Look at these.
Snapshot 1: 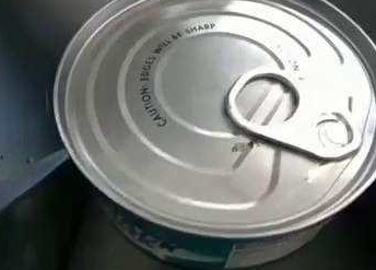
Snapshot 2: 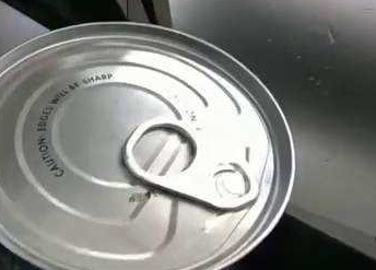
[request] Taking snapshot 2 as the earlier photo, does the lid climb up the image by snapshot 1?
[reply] Yes.
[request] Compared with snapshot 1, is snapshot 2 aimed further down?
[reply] No.
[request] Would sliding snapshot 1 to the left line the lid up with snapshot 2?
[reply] Yes.
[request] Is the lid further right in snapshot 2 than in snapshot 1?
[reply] No.
